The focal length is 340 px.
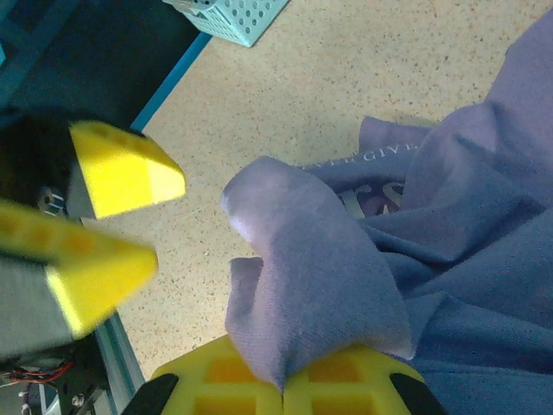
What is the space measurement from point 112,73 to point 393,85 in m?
0.512

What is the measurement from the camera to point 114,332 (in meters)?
0.415

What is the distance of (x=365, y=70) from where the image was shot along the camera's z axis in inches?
14.09

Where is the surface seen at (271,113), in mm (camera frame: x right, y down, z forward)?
(-7, -120, 417)

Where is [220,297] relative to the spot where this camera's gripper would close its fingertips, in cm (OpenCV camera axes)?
(-5.9, 5.3, 24.7)

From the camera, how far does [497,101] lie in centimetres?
21.4

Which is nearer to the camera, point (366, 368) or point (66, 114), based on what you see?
point (366, 368)

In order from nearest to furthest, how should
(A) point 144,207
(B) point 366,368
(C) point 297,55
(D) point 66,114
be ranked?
(B) point 366,368
(D) point 66,114
(C) point 297,55
(A) point 144,207

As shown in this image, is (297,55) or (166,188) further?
(297,55)

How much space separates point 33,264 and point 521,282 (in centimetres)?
19.9

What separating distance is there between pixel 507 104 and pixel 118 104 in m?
0.632

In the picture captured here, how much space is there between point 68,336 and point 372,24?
40.8cm

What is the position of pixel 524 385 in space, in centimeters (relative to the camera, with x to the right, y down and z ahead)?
(9.6, 6.8, 13.1)

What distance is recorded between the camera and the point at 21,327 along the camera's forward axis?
0.390 feet

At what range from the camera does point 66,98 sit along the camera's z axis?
0.584m

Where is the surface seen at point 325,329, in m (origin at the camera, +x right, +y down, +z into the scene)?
(0.010, 0.025, 0.070)

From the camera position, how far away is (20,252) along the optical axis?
10.8 centimetres

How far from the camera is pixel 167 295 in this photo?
0.386 metres

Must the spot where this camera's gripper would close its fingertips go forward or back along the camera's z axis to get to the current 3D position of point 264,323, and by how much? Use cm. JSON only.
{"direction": "back", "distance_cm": 2.1}

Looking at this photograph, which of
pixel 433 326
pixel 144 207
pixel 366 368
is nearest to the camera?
pixel 366 368

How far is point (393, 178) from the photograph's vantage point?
0.724ft

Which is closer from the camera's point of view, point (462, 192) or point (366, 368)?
point (366, 368)

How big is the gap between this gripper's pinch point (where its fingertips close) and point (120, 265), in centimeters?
6.9

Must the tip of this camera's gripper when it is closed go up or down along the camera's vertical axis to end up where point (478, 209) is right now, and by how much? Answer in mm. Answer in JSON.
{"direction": "up", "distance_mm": 35}

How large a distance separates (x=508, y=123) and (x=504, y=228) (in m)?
0.069

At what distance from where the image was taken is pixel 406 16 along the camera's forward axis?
0.356 metres

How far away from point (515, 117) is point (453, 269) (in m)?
0.109
